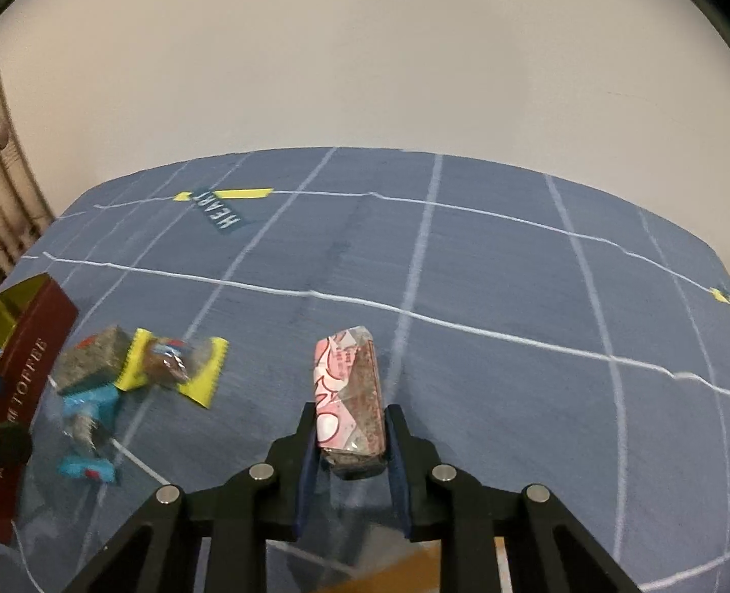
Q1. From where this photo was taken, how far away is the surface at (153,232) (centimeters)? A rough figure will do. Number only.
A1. 27

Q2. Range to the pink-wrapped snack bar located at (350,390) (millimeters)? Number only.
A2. 103

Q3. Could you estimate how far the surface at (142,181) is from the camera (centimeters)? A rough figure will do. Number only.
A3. 41

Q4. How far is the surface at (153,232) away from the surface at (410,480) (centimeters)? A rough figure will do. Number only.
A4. 32

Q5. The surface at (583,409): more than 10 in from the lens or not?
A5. Nope

